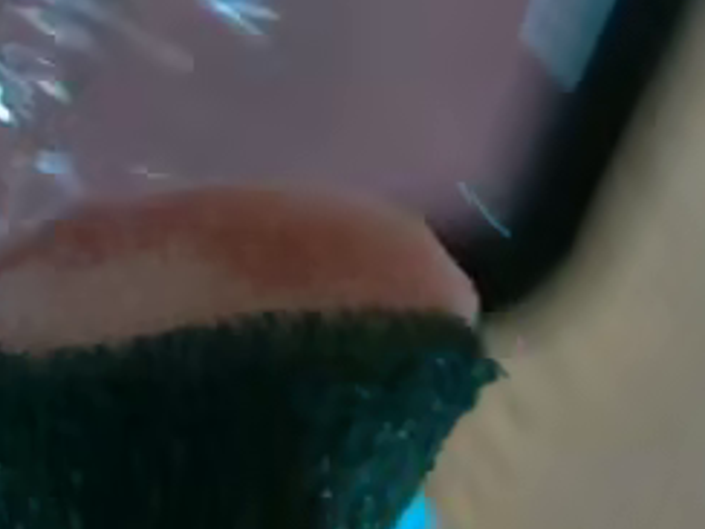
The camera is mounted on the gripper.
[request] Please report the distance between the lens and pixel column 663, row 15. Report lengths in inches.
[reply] About 9.8 inches.
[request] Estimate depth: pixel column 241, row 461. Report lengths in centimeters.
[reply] Somewhere near 6.5 centimeters.
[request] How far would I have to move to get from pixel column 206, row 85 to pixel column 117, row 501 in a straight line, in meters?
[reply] Around 0.182 meters.
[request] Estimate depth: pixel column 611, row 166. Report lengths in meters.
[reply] The camera is 0.261 meters from pixel column 611, row 166.
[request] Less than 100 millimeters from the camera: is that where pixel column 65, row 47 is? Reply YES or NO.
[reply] NO
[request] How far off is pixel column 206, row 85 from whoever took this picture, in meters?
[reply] Around 0.233 meters.
